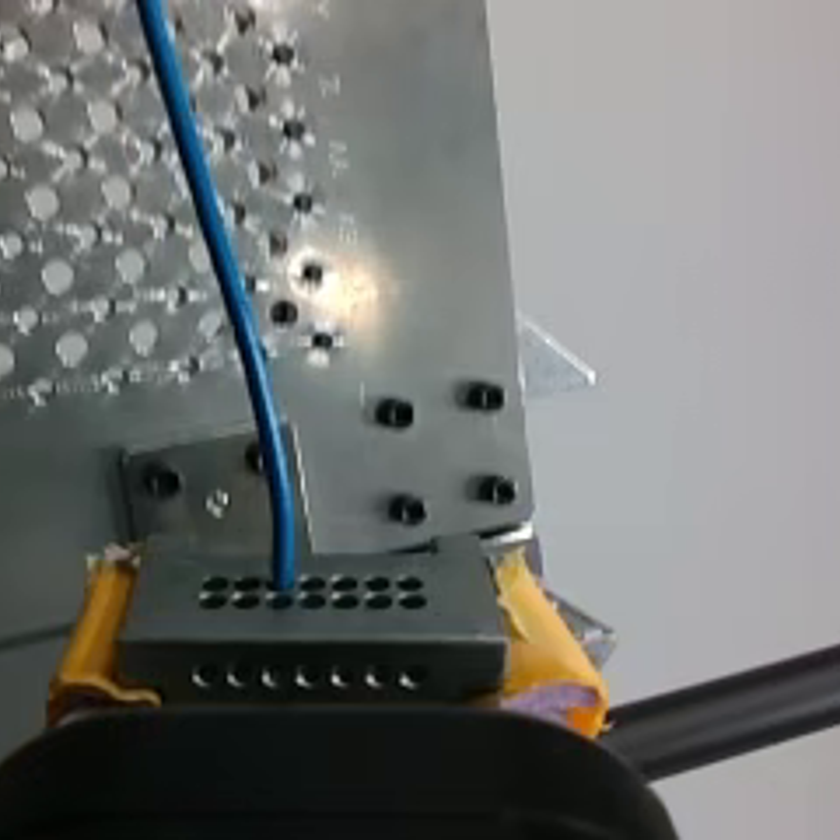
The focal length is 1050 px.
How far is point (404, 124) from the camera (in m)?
0.30
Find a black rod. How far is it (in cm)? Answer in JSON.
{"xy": [680, 729], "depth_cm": 39.7}
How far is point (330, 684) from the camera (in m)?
0.11
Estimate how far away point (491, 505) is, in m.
0.33
